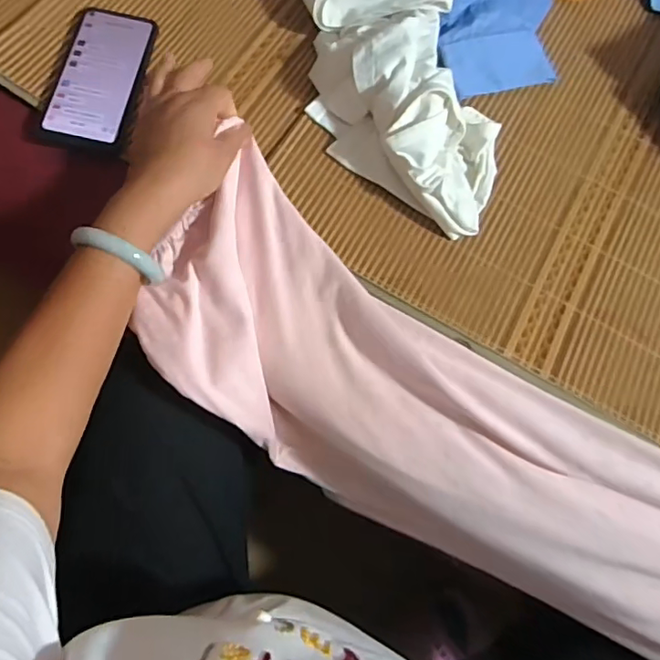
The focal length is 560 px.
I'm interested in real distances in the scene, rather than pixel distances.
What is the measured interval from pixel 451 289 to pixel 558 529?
204 mm

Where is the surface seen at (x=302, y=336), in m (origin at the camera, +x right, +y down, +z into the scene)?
(-0.026, 0.003, 0.473)

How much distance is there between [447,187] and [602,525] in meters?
0.303

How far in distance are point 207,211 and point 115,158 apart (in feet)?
0.344

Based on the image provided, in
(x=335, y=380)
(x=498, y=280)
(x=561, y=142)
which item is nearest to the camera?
(x=335, y=380)

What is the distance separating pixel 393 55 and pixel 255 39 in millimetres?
162

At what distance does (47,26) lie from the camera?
1.676 feet

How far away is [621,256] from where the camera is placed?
1.802 feet

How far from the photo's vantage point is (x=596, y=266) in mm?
541

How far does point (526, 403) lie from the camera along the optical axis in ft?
1.530

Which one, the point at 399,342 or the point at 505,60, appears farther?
the point at 505,60

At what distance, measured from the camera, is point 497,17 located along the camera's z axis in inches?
23.14

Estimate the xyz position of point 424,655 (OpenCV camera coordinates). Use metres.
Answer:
(0.117, 0.424, 0.783)

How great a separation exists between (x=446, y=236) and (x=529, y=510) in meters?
0.236

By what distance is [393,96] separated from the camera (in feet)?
1.599

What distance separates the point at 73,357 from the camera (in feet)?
1.209

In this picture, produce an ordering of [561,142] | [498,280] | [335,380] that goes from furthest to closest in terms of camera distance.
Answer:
1. [561,142]
2. [498,280]
3. [335,380]

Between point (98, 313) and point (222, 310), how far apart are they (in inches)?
4.13

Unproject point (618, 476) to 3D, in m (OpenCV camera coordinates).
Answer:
(0.218, 0.110, 0.468)

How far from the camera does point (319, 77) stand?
0.538 m

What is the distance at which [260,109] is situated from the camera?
529 millimetres

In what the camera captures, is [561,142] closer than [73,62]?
No

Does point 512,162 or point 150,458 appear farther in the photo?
point 512,162
